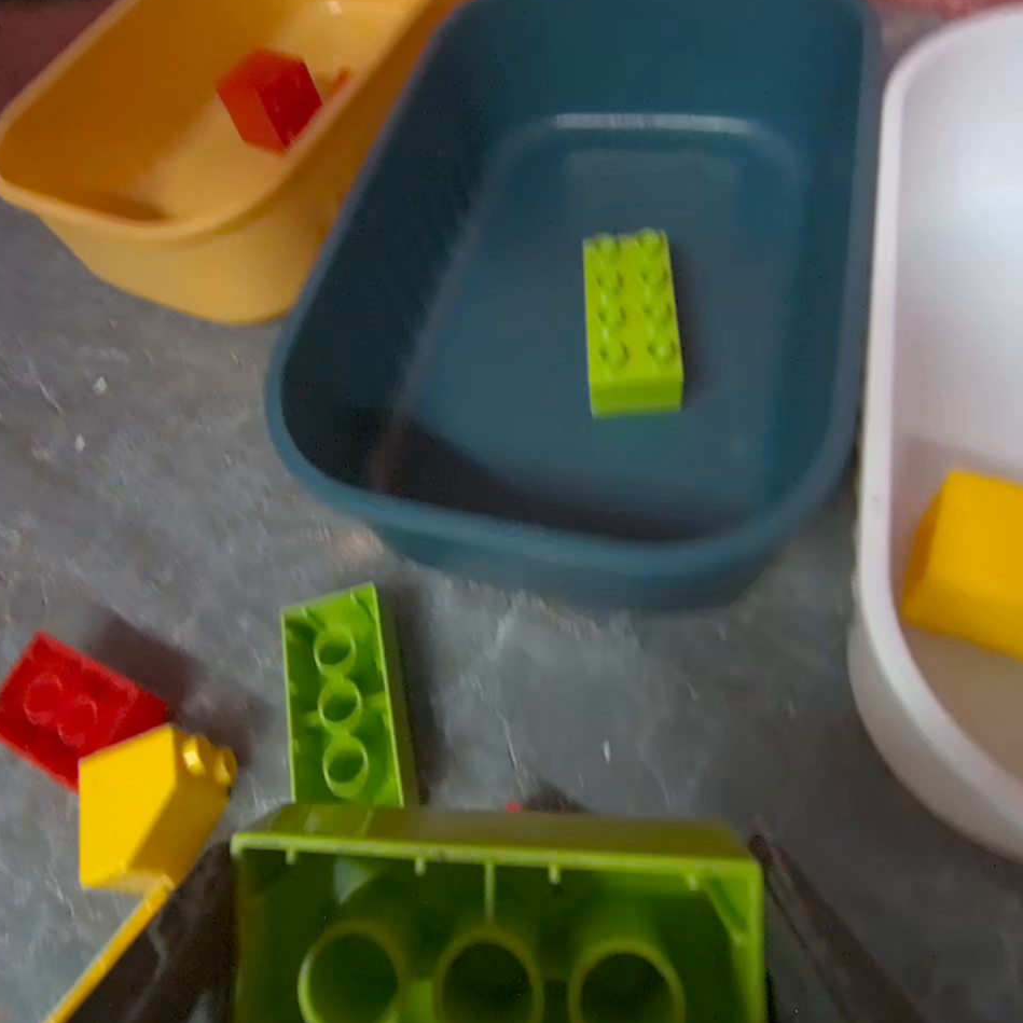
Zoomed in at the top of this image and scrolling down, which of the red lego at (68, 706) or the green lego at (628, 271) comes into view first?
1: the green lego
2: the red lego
1: the green lego
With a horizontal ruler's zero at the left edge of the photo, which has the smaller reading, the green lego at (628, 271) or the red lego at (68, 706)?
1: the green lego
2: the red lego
2: the red lego
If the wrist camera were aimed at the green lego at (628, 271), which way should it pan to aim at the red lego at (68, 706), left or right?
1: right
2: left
2: left
